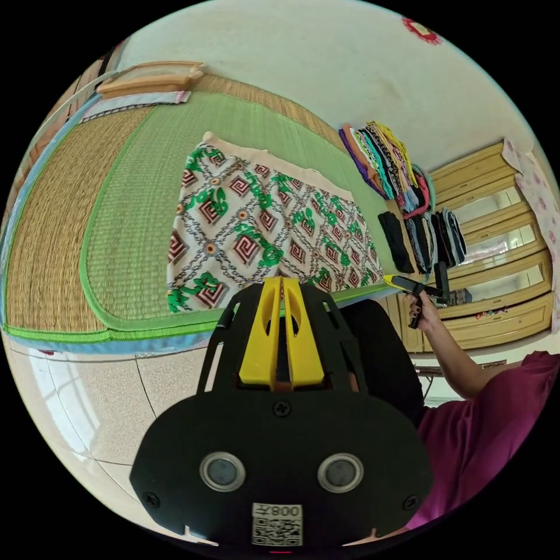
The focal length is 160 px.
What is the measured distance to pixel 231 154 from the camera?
15.36 inches

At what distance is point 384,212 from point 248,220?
3.984 feet

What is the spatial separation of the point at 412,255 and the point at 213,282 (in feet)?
5.96

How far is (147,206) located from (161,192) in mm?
50

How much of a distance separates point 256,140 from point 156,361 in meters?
1.34

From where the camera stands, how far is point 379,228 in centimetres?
91.0

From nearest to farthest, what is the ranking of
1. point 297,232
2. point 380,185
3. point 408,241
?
point 297,232
point 380,185
point 408,241

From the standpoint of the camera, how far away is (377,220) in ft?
3.04

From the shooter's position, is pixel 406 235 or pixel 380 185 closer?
pixel 380 185

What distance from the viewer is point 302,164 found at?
60.5 cm

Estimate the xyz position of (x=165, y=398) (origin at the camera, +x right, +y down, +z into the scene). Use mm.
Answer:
(-798, 771, 776)

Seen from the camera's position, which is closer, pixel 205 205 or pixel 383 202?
pixel 205 205

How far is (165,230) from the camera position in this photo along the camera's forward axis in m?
0.28

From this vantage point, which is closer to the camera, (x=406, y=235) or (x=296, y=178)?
(x=296, y=178)

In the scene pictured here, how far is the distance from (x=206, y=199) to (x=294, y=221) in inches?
10.26

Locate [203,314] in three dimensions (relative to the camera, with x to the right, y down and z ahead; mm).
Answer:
(-152, 57, 288)

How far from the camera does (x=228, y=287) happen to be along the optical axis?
31.5 cm

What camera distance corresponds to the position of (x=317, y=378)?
0.202 feet

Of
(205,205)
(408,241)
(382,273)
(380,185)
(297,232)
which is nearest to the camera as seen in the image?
(205,205)

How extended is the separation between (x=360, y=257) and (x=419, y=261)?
127.1 centimetres

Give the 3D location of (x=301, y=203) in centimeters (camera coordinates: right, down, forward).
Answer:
(6.1, -27.2, 51.2)

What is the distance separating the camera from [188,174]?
1.007ft

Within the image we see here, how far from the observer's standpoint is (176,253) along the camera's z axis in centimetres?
27.1
